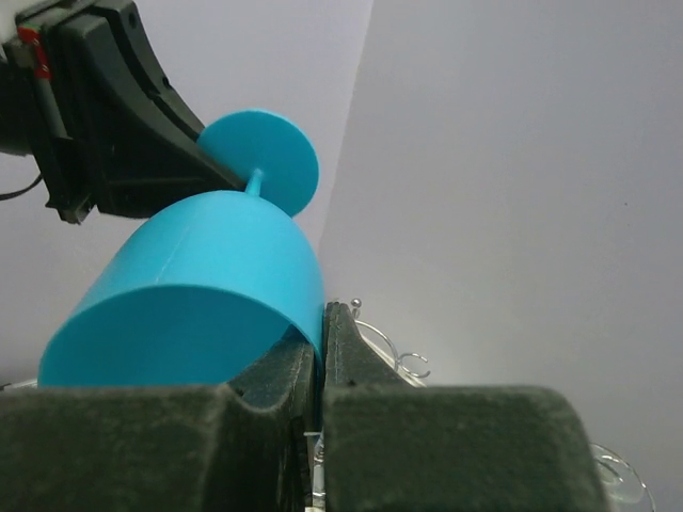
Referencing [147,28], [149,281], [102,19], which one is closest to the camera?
[149,281]

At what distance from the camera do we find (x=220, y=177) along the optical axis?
0.763ft

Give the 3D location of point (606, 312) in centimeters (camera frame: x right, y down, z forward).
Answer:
(40.2, 8.1, 63.6)

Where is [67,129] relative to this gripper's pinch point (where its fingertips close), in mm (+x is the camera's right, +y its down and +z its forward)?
(-124, -80, 44)

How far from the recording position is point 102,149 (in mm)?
206

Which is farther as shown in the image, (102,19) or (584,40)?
(584,40)

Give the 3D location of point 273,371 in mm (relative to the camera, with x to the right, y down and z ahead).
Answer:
(-15, 23, 87)

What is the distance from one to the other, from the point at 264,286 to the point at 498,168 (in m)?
0.695

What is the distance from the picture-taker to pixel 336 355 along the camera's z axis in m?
0.096

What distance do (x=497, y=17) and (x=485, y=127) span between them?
0.571 feet

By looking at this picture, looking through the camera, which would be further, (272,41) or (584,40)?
(272,41)

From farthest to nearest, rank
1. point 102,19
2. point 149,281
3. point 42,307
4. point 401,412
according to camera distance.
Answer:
point 42,307, point 102,19, point 149,281, point 401,412

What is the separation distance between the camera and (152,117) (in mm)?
207

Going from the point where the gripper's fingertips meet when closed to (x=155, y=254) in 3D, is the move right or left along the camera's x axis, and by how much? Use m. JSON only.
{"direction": "left", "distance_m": 0.045}

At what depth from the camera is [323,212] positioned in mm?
1034

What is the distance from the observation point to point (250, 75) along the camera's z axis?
28.63 inches

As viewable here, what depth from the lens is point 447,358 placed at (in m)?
0.854

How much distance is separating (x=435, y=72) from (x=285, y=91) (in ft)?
0.933

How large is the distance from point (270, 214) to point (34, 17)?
137mm

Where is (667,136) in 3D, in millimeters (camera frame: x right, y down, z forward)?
(432, -165, 553)

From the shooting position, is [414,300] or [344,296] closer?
[414,300]

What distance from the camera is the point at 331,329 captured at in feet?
0.378

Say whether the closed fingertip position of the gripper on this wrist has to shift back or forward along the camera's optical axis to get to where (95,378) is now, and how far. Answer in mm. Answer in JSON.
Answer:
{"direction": "back", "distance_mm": 26}

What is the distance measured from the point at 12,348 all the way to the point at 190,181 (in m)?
0.655

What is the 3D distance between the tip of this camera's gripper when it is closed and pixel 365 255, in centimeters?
82.7

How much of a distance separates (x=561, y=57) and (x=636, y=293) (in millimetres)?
371

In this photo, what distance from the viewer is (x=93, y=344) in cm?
11.8
